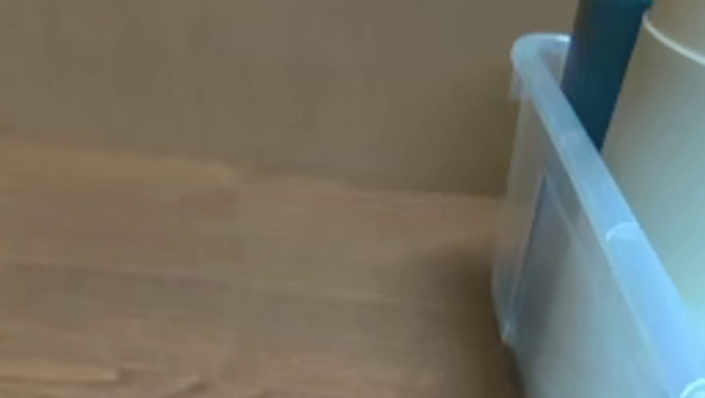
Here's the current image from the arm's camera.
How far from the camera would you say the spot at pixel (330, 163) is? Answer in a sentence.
In camera coordinates, the spot at pixel (330, 163) has a depth of 62 centimetres.
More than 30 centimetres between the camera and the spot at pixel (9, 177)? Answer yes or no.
Yes
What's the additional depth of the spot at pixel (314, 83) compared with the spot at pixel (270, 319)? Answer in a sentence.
With the spot at pixel (270, 319) set to zero depth, the spot at pixel (314, 83) sits at 15 centimetres.
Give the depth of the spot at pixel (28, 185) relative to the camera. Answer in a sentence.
Judging by eye, the spot at pixel (28, 185) is 54 centimetres from the camera.
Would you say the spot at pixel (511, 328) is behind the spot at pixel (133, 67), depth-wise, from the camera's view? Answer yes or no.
No
